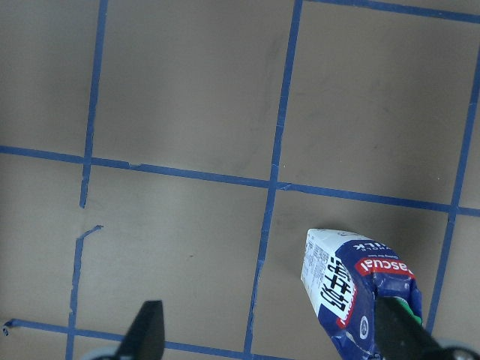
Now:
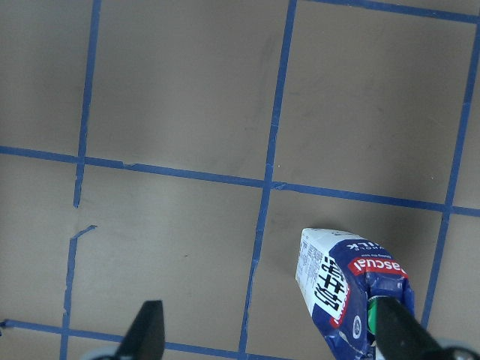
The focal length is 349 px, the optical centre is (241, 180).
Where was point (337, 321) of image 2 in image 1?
[344, 321]
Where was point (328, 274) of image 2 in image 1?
[335, 275]
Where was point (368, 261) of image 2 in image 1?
[375, 261]
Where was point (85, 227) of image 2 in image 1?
[92, 227]
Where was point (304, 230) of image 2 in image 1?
[309, 231]
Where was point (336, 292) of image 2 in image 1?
[342, 293]
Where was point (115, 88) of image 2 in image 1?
[121, 88]
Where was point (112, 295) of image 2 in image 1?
[118, 295]
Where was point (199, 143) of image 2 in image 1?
[205, 144]
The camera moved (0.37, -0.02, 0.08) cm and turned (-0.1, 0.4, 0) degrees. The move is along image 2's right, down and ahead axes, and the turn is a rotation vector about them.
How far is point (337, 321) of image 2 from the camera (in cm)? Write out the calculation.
In image 1: (344, 321)
Lens distortion: small
With the camera's turn undone = (344, 321) rotated by (0.1, -0.4, 0) degrees = (341, 320)
Disparity in x = 341 − 337 = 4 px, too small to triangulate
Estimated depth ≈ 31.6 cm
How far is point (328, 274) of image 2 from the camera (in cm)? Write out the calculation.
In image 1: (335, 275)
Lens distortion: small
With the camera's turn undone = (335, 275) rotated by (0.1, -0.4, 0) degrees = (332, 274)
Disparity in x = 332 − 328 = 4 px, too small to triangulate
Estimated depth ≈ 34.6 cm
